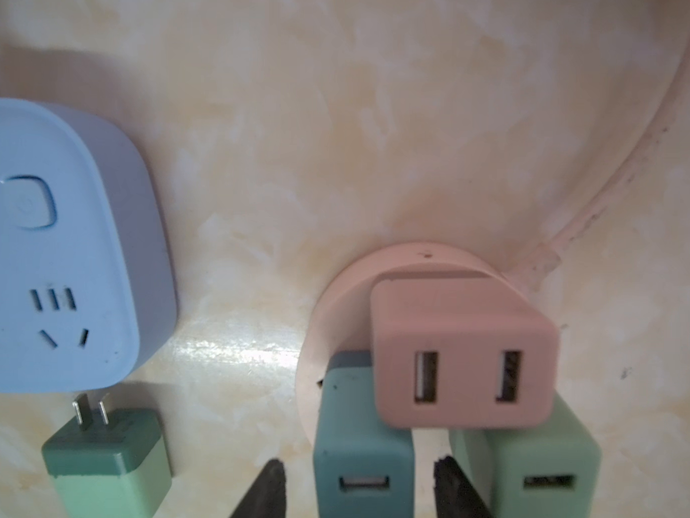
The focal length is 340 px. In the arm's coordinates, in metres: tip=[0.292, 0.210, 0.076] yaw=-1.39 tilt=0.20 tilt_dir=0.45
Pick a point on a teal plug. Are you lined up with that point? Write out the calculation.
Teal plug: at (363, 500)
Spot straight below the gripper: (354, 479)
Gap right in the picture: about 0.003 m
Gap up in the picture: about 0.002 m
Picture right, in the arm's axes = (cos(yaw), sin(yaw)) = (cos(-1.39), sin(-1.39)) = (0.180, -0.984)
Picture up, in the arm's axes = (-sin(yaw), cos(yaw)) = (0.984, 0.180)
Move = gap right * picture right + gap up * picture up = 0.003 * (0.180, -0.984) + 0.002 * (0.984, 0.180) = (0.003, -0.003) m
Target = tip + move = (0.292, 0.210) + (0.003, -0.003) = (0.295, 0.207) m
Distance to move = sqrt(0.003^2 + (-0.003)^2) = 0.004 m
Lined up (within 0.02 m)? 0.004 < 0.02, so yes
